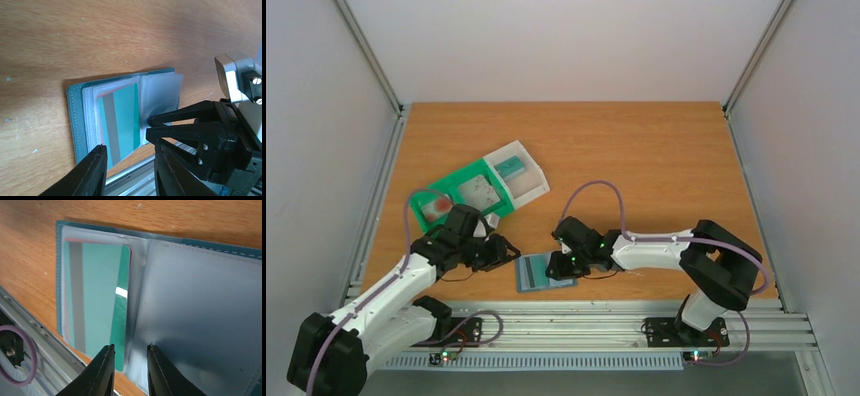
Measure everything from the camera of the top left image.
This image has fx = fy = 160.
est. distance the spot at pixel (x=169, y=165) to the spot at pixel (x=28, y=114) (inches)	4
the spot at pixel (x=102, y=86)–the spot at pixel (x=94, y=133) distance (inches)	2
the spot at pixel (x=169, y=165) camera depth (inches)	3
direct distance the spot at pixel (x=25, y=108)–the spot at pixel (x=91, y=22) (inches)	3
depth at the spot at pixel (x=28, y=114) (inches)	5
the spot at pixel (x=94, y=133) compared to the spot at pixel (x=25, y=108), nearer	spot at pixel (x=25, y=108)
the spot at pixel (x=91, y=22) camera distance (inches)	5
